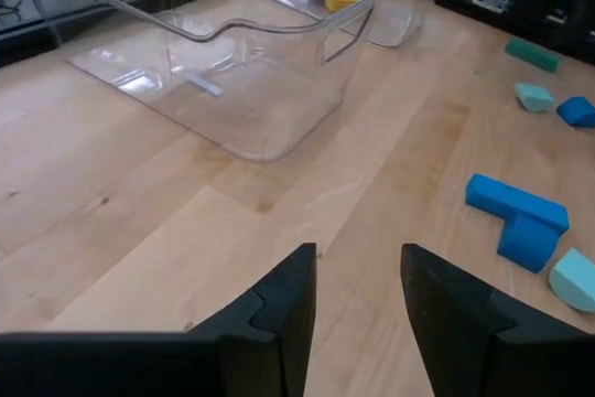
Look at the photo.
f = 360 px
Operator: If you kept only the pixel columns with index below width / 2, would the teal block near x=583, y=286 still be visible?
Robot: No
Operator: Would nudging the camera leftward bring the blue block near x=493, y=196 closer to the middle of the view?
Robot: No
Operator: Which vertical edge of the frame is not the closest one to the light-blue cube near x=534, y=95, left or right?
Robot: Left
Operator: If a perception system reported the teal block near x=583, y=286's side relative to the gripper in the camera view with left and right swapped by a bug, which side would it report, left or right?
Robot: Left
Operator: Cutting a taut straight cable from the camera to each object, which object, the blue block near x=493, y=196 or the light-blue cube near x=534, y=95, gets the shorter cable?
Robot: The blue block
